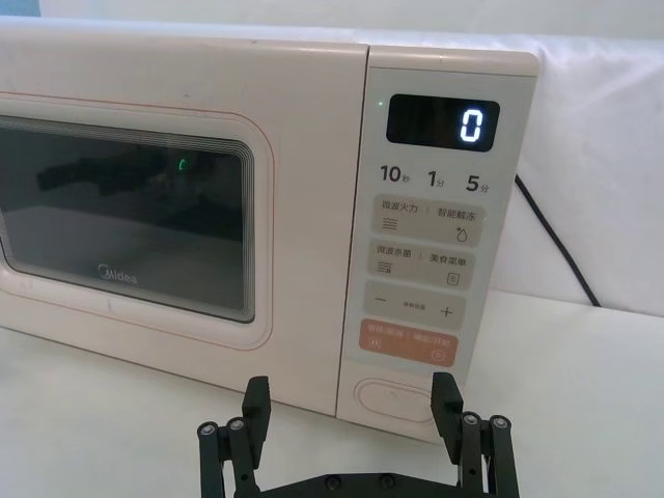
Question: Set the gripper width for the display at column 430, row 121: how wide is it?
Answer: Around 2.3 centimeters

